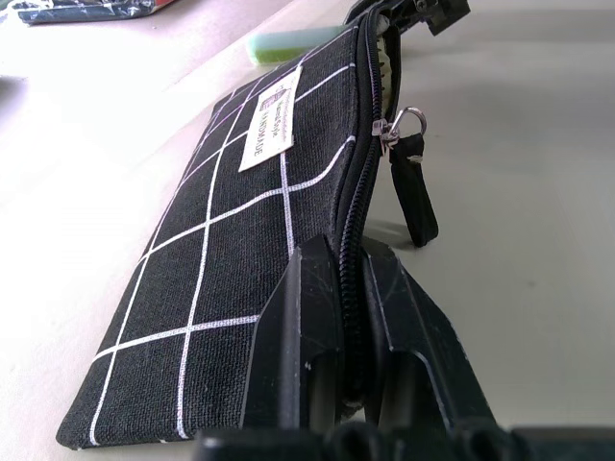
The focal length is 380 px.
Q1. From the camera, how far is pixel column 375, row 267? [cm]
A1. ~7.4 cm.

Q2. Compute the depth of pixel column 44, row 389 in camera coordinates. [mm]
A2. ~143 mm.

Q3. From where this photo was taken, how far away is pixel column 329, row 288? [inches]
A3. ~2.7 in.

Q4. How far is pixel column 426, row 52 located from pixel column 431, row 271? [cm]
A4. ~17.9 cm.

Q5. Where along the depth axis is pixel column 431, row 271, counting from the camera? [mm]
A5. ~140 mm.

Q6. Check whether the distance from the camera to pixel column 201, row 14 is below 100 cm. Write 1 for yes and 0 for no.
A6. 1

